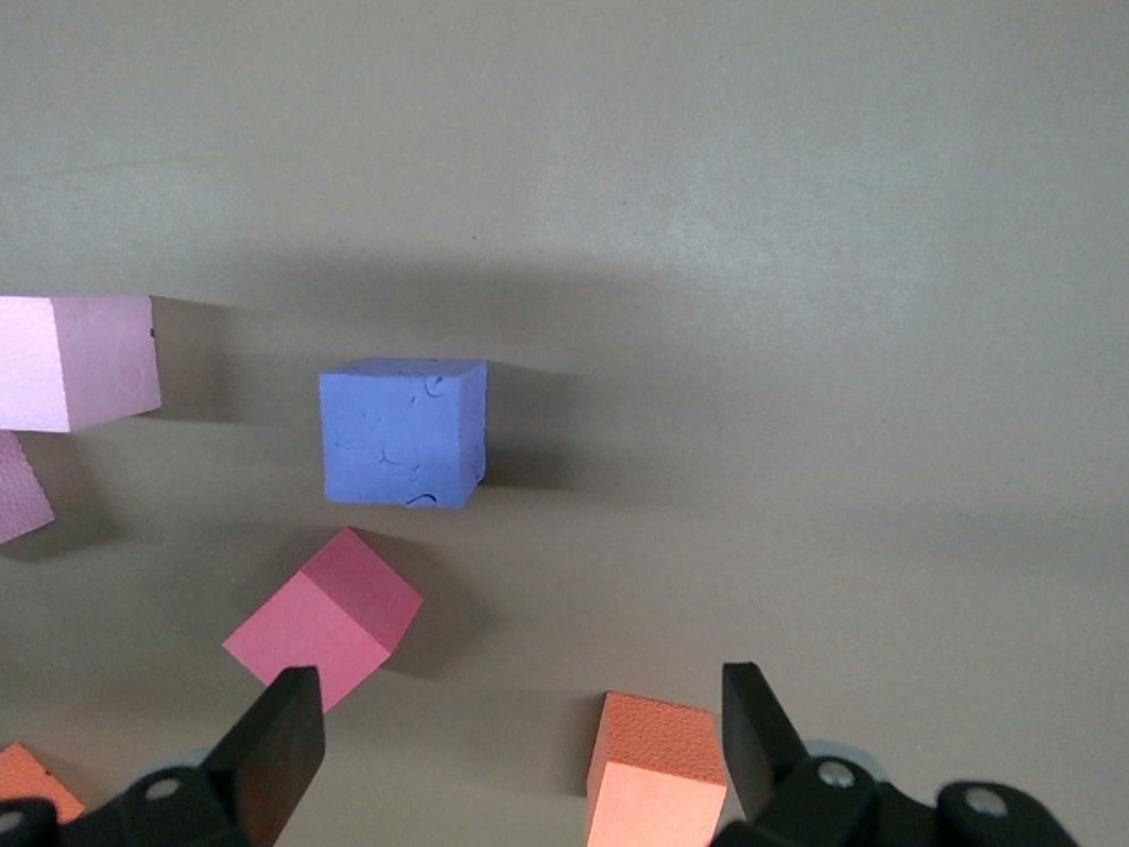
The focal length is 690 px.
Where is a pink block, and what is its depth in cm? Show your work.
Pixel: (343, 613)
Opposite edges: (286, 583), (370, 673)
Apparent size = sqrt((370 - 286)^2 + (673 - 583)^2) = 123 px
Actual size: about 5.8 cm
Depth = focal length * actual size / apparent size = 690 * 5.8 / 123 = 32.5 cm
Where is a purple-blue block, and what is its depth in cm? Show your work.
Pixel: (401, 419)
Opposite edges: (324, 431), (484, 434)
Apparent size = sqrt((484 - 324)^2 + (434 - 431)^2) = 160 px
Actual size: about 7.4 cm
Depth = focal length * actual size / apparent size = 690 * 7.4 / 160 = 31.9 cm
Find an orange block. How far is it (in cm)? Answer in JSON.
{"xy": [657, 777], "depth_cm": 32.7}
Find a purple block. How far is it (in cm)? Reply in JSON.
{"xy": [25, 510], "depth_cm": 36.4}
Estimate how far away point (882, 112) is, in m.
0.31
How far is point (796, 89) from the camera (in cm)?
31.1
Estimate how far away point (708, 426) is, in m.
0.35
